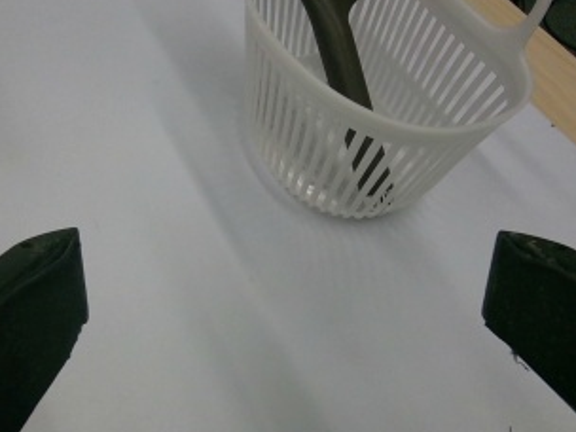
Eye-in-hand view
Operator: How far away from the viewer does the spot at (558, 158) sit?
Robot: Approx. 28.4 cm
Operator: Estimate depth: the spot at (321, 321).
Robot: Approx. 21.6 cm
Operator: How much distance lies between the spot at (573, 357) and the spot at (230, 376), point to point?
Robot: Approx. 15.3 cm
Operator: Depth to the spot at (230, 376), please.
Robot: Approx. 19.8 cm
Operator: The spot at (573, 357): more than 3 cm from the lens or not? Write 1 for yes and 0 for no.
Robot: 1
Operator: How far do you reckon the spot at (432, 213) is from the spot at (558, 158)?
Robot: Approx. 10.1 cm
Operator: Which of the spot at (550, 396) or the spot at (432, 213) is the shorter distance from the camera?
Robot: The spot at (550, 396)
